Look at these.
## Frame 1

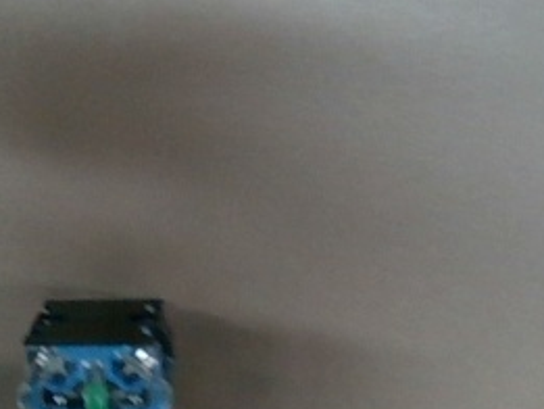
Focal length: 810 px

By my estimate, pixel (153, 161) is 8.0 in from the camera.
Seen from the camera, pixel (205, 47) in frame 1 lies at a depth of 7.7 in.
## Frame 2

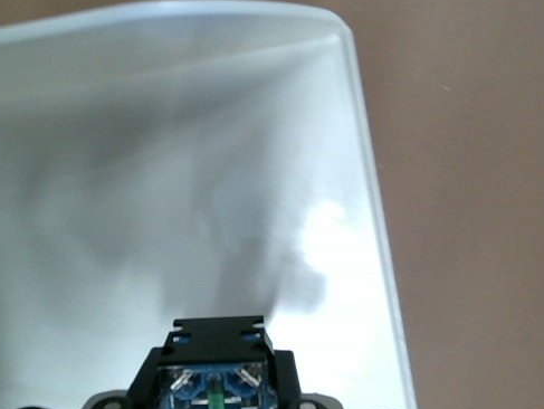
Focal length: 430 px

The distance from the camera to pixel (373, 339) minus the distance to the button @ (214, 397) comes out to 5.5 in.
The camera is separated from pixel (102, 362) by 10.0 in.
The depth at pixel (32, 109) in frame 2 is 9.7 in.
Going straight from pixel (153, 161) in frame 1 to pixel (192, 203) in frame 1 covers 0.6 in.
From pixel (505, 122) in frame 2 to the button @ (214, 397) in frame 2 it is 9.6 in.
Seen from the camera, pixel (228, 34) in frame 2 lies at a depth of 9.8 in.
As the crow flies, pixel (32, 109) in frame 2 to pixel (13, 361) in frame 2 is 6.0 in.
